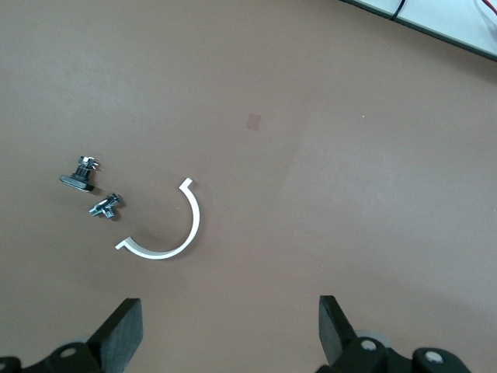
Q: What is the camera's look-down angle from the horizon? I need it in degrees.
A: 88
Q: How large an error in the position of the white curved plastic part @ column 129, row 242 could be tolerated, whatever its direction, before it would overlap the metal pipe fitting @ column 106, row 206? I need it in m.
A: 0.048
